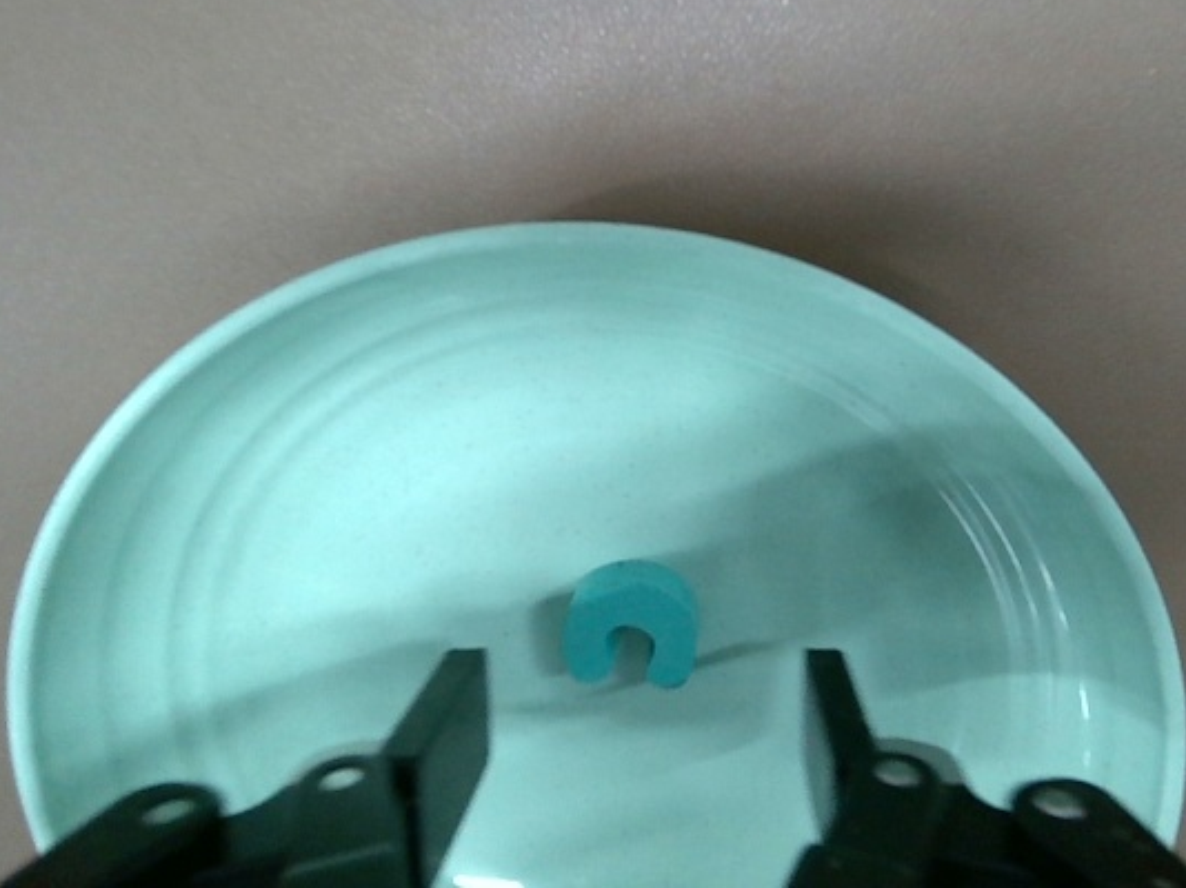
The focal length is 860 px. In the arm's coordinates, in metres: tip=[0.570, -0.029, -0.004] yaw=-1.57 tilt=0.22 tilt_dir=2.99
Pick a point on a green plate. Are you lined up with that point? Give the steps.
Green plate: at (312, 467)
Where the gripper would land: (643, 690)
Gap right in the picture ≈ -0.053 m
Gap up in the picture ≈ 0.051 m
Picture right, in the arm's axes = (cos(yaw), sin(yaw)) = (cos(-1.57), sin(-1.57)) = (0.001, -1.000)
Picture up, in the arm's axes = (-sin(yaw), cos(yaw)) = (1.000, 0.001)
Move = gap right × picture right + gap up × picture up = -0.053 × (0.001, -1.000) + 0.051 × (1.000, 0.001) = (0.051, 0.053) m
Goal = tip + move = (0.570, -0.029) + (0.051, 0.053) = (0.621, 0.024) m
Length of the move = √(0.051² + 0.053²) = 0.074 m
Lined up (within 0.02 m)? 0.074 ≥ 0.02, so no
